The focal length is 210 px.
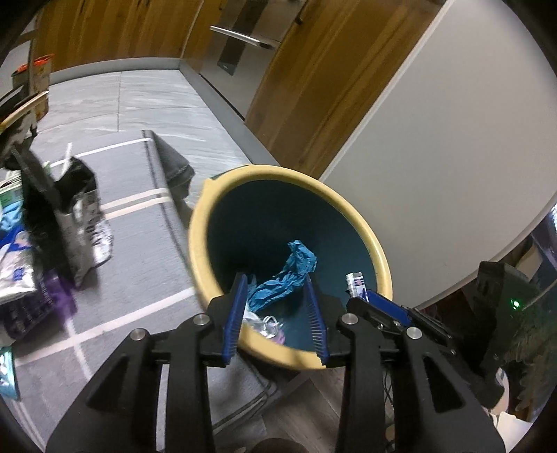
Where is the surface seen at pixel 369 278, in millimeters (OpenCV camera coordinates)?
(134, 71, 279)

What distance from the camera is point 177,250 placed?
0.642 feet

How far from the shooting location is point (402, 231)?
11.83 inches

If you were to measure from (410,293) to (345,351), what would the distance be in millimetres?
325

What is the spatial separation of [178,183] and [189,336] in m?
0.383

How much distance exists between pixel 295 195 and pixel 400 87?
24.4 centimetres

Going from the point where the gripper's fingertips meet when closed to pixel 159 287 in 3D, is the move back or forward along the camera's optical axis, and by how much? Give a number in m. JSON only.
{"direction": "forward", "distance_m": 0.037}

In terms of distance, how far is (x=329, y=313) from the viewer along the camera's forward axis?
0.086m

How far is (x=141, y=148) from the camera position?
25.2cm

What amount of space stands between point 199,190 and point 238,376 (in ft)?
1.681

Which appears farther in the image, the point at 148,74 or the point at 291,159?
the point at 148,74

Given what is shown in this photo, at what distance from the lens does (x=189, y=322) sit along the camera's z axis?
0.075 metres

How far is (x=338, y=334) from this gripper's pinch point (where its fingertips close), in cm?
6.3

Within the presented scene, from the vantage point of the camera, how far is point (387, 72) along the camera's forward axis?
0.312m

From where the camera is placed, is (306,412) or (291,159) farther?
(291,159)

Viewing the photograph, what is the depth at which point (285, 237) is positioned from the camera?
1.222ft

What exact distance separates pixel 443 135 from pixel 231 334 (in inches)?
13.12

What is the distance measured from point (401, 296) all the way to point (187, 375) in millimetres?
374

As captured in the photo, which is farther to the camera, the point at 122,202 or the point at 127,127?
the point at 127,127

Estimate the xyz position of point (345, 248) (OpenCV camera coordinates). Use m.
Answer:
(0.111, 0.032, 0.329)

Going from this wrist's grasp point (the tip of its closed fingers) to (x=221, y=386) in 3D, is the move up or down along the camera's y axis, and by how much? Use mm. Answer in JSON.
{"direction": "down", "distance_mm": 95}

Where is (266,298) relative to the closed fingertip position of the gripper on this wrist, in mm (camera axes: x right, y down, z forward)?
(-17, 95, 256)

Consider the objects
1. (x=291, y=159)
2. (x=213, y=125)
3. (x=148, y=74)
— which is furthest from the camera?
(x=148, y=74)

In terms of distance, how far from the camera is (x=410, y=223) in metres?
0.287

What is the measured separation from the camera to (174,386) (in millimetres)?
45

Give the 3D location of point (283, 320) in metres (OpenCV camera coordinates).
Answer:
(0.015, 0.182, 0.399)

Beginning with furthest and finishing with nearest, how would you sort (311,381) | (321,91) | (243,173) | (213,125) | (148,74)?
1. (148,74)
2. (213,125)
3. (321,91)
4. (311,381)
5. (243,173)
